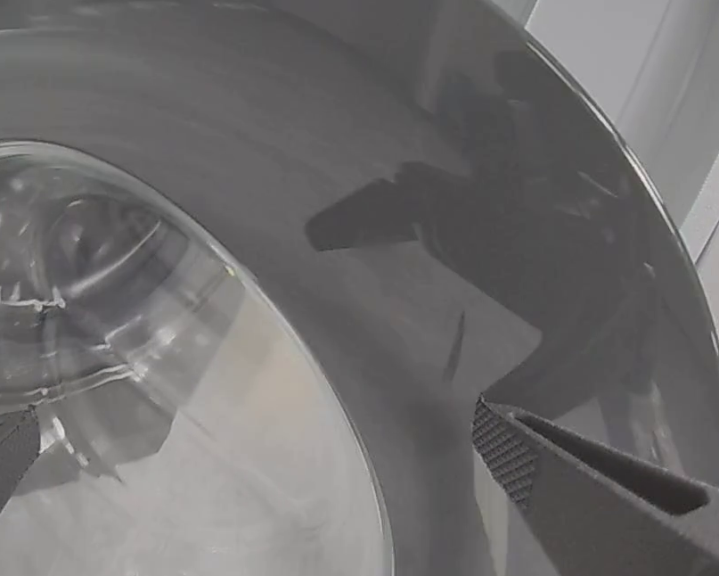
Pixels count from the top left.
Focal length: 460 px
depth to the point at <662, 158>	2.374 m
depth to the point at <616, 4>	2.223 m
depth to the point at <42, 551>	0.504 m
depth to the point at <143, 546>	0.618 m
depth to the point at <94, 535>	0.578 m
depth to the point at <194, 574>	0.632 m
